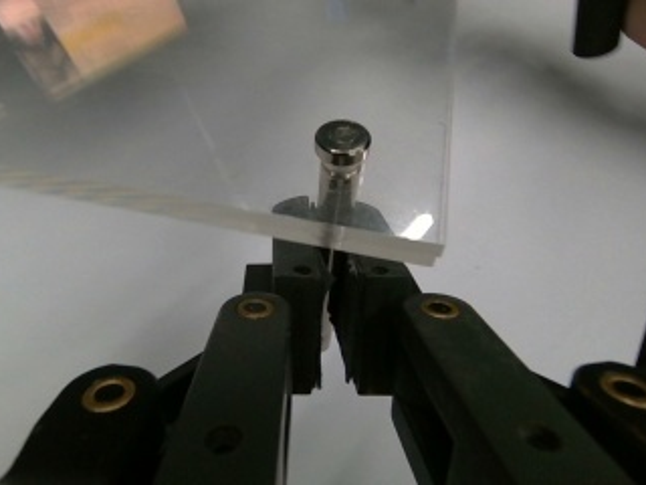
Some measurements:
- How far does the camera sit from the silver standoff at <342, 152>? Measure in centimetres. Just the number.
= 9.3
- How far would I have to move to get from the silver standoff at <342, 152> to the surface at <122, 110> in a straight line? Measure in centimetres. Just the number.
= 12.9
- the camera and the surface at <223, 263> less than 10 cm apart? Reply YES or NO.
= NO
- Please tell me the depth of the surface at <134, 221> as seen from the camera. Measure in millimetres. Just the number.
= 151
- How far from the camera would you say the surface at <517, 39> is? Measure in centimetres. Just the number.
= 30.6
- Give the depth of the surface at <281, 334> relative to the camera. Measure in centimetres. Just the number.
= 6.6
